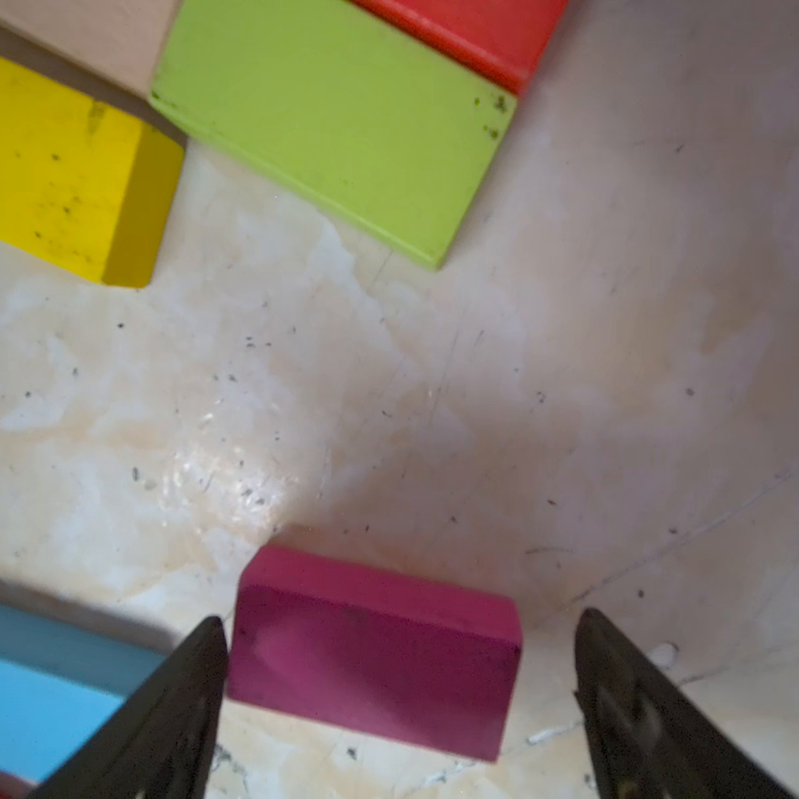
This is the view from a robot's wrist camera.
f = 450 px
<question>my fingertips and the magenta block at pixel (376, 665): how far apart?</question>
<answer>5 mm</answer>
